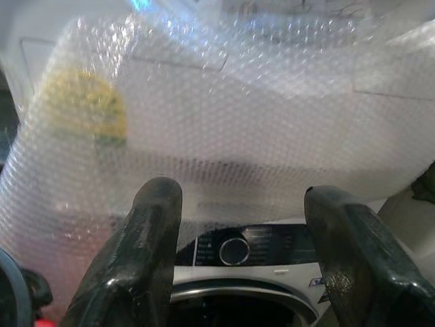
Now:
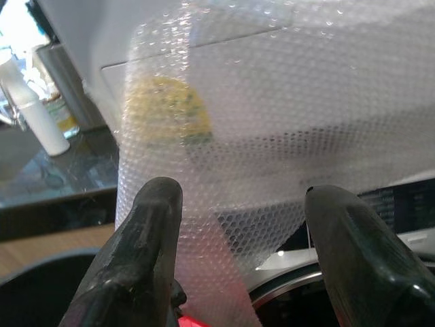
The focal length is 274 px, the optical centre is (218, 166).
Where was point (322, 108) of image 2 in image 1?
[229, 147]
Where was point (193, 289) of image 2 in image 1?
[63, 290]
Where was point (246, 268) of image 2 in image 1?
hidden
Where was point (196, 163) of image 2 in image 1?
[102, 165]
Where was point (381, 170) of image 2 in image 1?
[265, 209]
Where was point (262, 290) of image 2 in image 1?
hidden
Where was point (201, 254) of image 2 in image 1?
[83, 255]
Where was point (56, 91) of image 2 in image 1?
out of view
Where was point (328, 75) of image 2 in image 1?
[240, 122]
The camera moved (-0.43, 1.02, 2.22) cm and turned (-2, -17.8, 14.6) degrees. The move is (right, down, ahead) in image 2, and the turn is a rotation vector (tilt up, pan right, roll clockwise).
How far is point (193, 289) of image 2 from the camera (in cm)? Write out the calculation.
In image 1: (63, 290)
Lens distortion: small
Without the rotation = (63, 290) rotated by (2, 17.8, -14.6) degrees = (192, 288)
Shift in x = 192 - 193 = -1 px, too small to triangulate
Estimated depth ≈ 33.8 cm
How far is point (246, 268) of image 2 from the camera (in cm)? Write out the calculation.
In image 1: hidden, so can't triangulate
Estimated depth ≈ 36.8 cm
